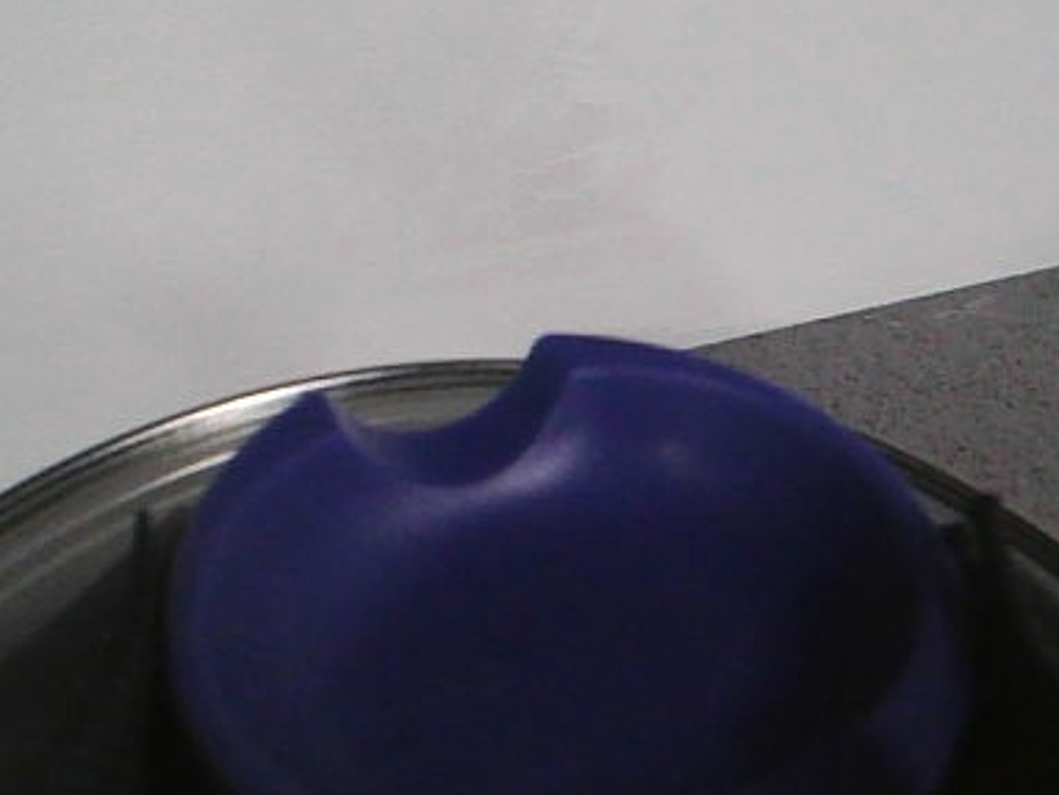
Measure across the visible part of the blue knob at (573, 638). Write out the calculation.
True span ≈ 5.8 cm
Edges: (170, 638), (960, 638)
Span in the image = 960 - 170 = 790 px
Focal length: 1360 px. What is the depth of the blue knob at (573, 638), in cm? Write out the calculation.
Distance = focal length * true span / span in the image = 1360 * 5.8 / 790 = 10.0 cm
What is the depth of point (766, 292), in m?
0.452
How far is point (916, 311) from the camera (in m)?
0.476
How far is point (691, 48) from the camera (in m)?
0.396
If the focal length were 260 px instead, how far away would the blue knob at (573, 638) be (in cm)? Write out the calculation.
Distance = focal length * true span / span in the image = 260 * 5.8 / 790 = 1.9 cm
